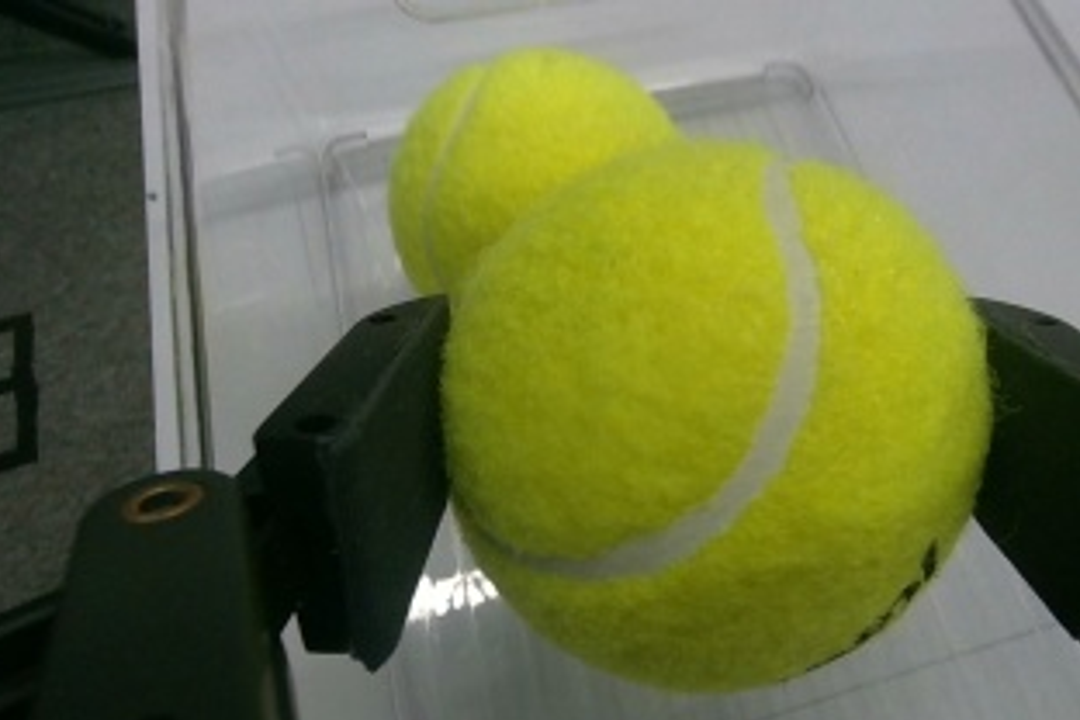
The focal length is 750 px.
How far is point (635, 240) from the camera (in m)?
0.082
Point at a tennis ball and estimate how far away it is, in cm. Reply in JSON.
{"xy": [718, 382], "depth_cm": 7.7}
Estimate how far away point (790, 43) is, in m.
0.244
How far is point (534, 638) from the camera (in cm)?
16.3
